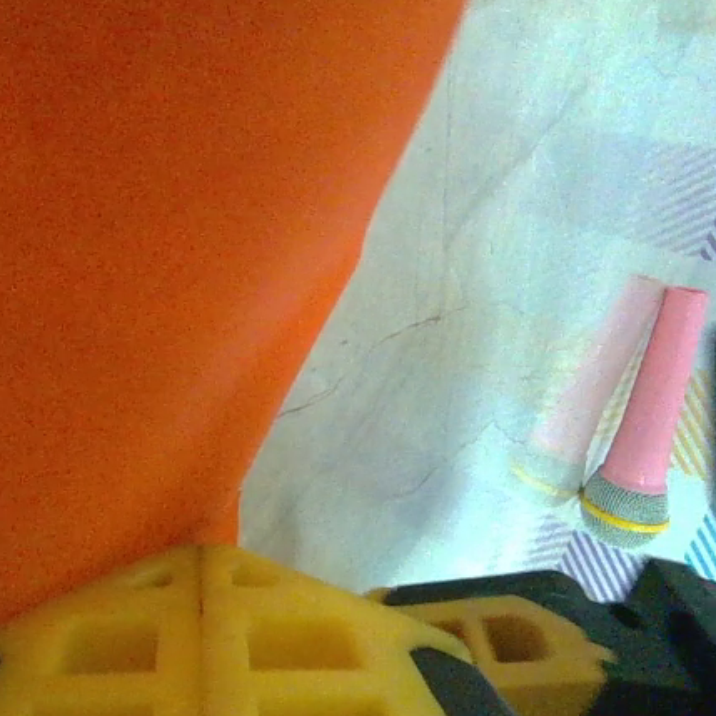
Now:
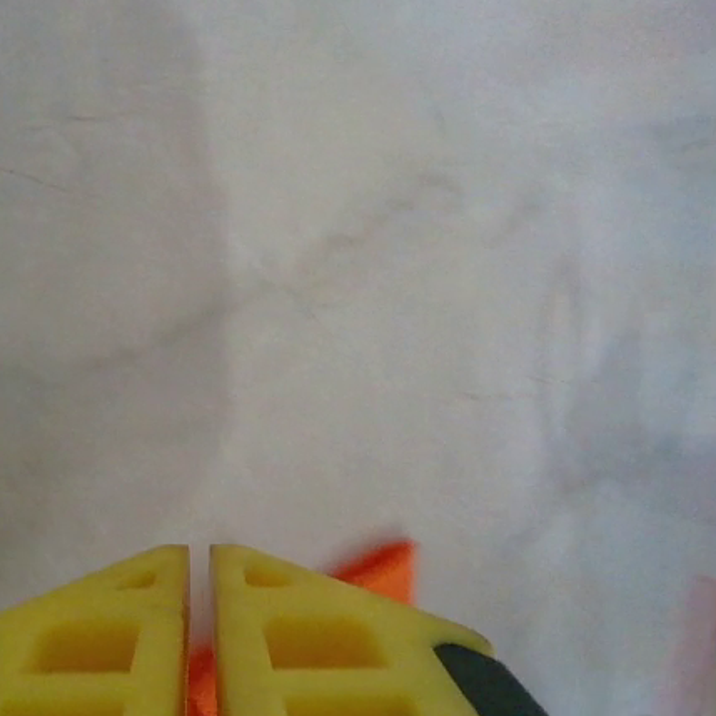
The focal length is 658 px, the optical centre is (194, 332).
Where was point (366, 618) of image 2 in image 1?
on the gripper
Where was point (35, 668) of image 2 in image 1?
on the gripper
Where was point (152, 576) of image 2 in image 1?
on the gripper
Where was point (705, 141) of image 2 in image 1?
out of view
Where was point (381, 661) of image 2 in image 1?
on the gripper
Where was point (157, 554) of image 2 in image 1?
on the gripper
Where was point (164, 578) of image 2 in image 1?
on the gripper
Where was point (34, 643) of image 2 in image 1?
on the gripper
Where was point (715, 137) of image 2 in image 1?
out of view
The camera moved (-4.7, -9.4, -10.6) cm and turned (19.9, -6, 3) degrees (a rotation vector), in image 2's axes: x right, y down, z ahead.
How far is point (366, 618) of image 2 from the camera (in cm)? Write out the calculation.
Same point in image 1: it moves with the camera, so can't triangulate
Depth by eye: about 6.9 cm
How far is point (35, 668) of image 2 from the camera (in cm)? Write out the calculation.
Same point in image 1: it moves with the camera, so can't triangulate
Depth by eye: about 6.6 cm
